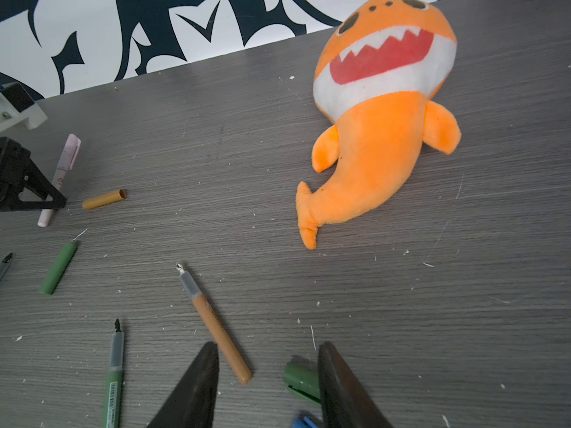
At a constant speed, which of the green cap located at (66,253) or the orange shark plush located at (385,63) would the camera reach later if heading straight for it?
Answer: the green cap
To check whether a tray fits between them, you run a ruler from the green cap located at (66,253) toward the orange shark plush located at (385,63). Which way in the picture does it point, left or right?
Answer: right
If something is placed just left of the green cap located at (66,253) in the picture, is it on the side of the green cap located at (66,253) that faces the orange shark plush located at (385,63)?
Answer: no
